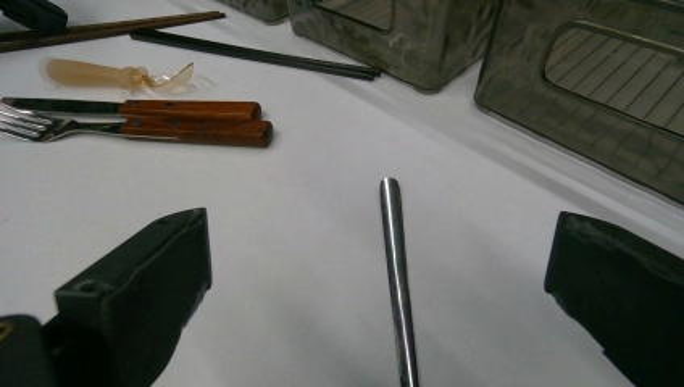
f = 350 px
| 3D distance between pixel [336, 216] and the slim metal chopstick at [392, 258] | 0.035 m |
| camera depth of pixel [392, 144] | 0.198 m |
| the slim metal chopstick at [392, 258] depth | 0.153 m |
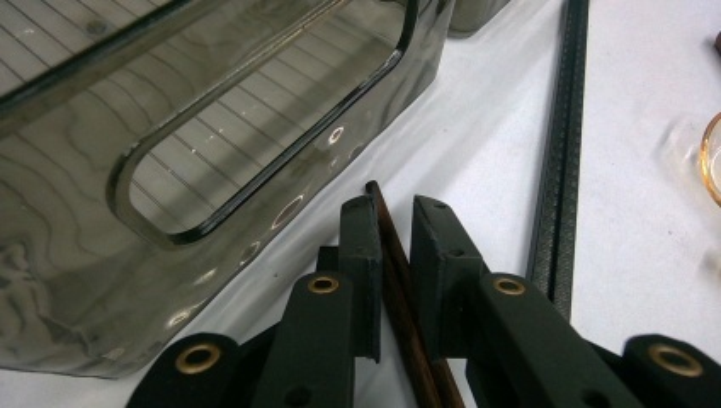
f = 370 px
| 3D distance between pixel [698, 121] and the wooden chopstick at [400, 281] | 0.142 m |
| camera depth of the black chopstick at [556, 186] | 0.125 m |
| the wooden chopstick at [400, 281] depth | 0.094 m |
